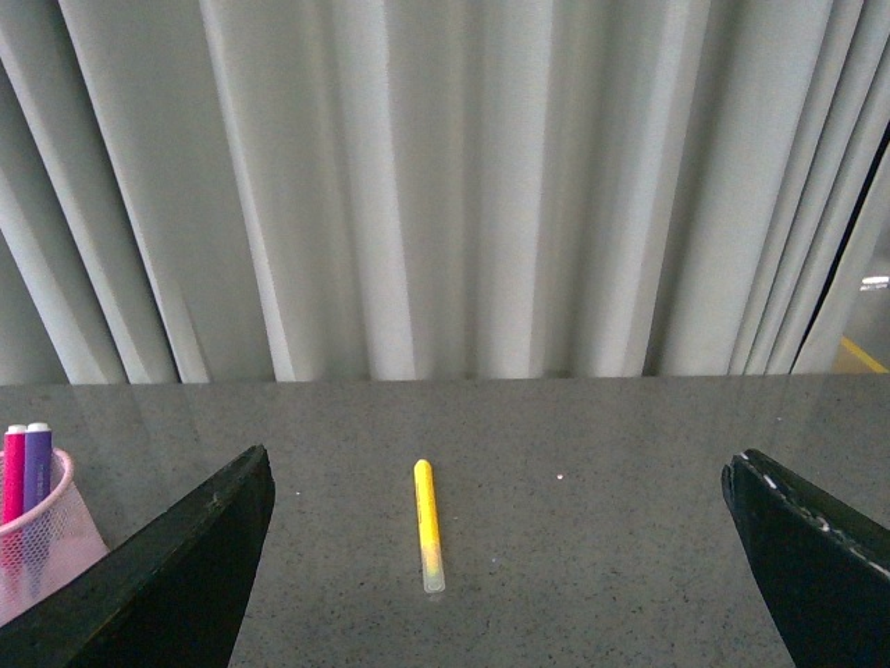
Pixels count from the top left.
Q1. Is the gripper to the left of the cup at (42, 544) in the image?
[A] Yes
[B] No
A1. [B]

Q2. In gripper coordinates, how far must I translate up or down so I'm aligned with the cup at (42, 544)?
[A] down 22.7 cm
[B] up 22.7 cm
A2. [A]

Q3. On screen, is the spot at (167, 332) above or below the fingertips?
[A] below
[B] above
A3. [B]

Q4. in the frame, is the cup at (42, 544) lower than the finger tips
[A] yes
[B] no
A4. [A]

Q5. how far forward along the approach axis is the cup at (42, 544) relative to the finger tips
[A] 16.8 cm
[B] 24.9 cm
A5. [A]

